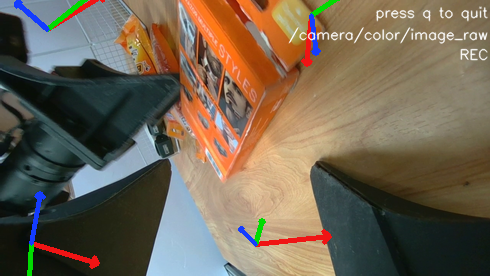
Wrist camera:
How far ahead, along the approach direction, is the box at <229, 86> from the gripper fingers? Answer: 1.4 in
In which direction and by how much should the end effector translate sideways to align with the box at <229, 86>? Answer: 0.3 in to the left
